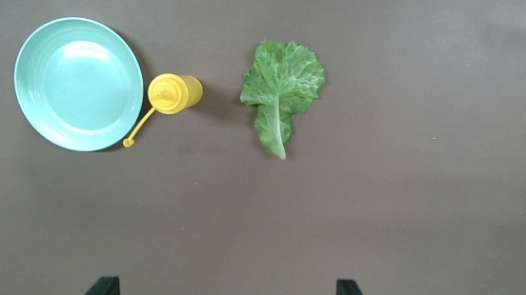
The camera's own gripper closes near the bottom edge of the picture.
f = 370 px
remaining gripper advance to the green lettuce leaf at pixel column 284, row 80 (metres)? 0.399 m.
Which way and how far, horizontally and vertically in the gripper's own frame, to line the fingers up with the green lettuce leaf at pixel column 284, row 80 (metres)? 0.057 m right, 0.123 m up.
